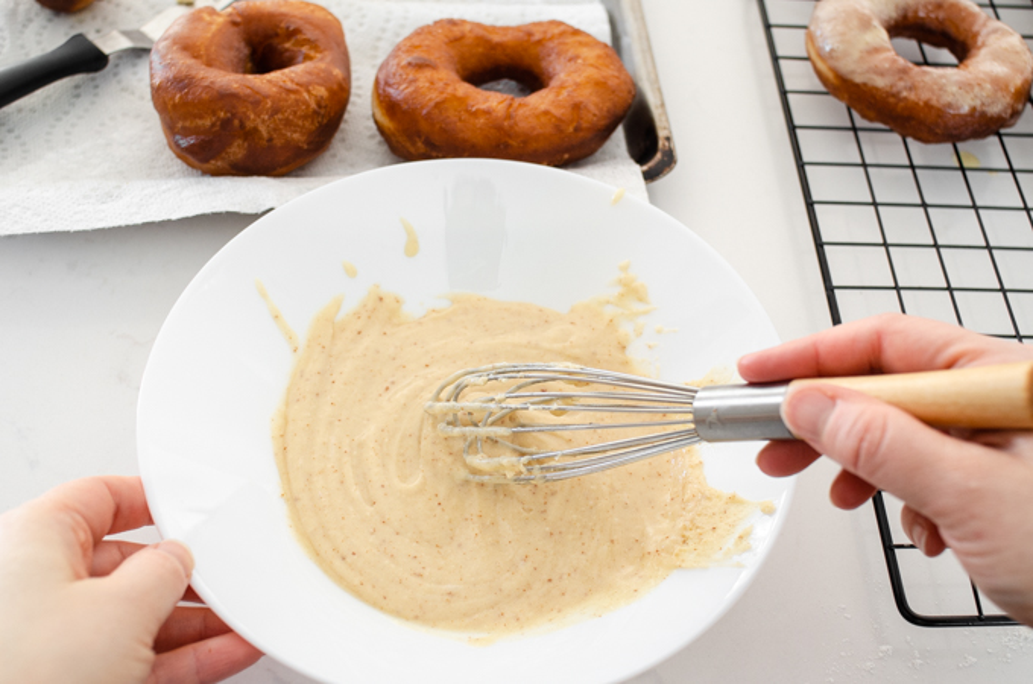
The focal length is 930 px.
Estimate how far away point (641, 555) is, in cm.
32.2
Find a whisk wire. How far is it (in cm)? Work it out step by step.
Location: (558, 403)
Endpoints: (427, 409), (691, 418)
Apparent size = sqrt((691 - 427)^2 + (418 - 409)^2) = 264 px
True size ≈ 9.3 cm
Distance = focal length * true size / apparent size = 930 * 9.3 / 264 = 32.8 cm
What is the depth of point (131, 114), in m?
0.412
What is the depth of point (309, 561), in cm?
30.9
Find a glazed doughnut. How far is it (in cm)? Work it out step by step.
Location: (499, 120)
Endpoints: (374, 93), (632, 90)
Apparent size = sqrt((632 - 374)^2 + (93 - 90)^2) = 258 px
True size ≈ 11.0 cm
Distance = focal length * true size / apparent size = 930 * 11.0 / 258 = 39.7 cm
